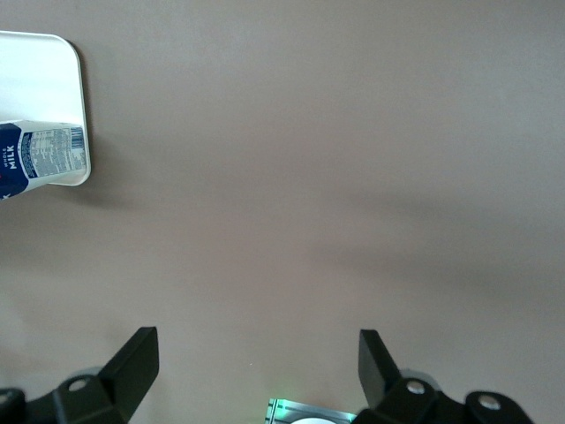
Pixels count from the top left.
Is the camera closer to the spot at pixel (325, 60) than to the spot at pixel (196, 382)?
Yes
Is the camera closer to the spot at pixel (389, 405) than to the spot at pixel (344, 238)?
Yes
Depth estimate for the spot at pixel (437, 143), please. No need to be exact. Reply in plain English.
Estimated at 49 centimeters.
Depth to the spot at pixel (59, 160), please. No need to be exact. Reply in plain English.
Roughly 49 centimeters from the viewpoint.
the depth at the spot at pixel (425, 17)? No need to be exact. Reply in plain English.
The camera is 44 centimeters from the spot at pixel (425, 17).
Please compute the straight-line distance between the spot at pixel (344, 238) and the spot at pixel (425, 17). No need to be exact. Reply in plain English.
Approximately 33 centimeters.
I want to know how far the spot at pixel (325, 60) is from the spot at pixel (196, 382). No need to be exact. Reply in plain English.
Somewhere around 63 centimeters.
